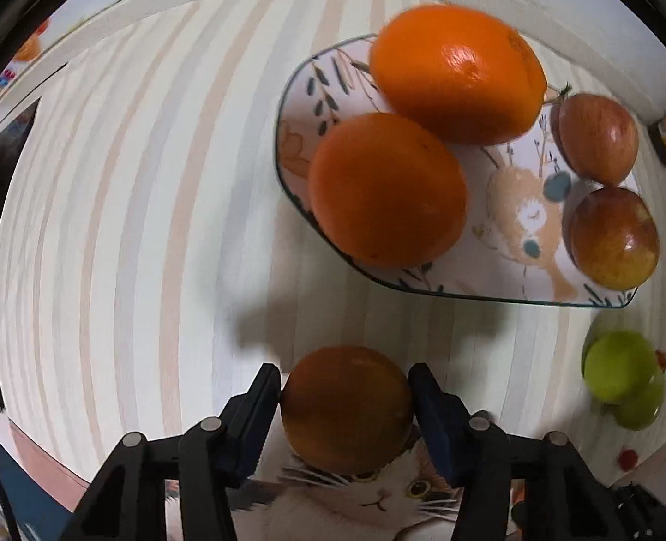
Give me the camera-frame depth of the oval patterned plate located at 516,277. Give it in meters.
Approx. 0.120 m
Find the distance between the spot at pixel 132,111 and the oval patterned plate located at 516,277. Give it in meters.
Approx. 0.273 m
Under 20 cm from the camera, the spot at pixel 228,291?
Yes
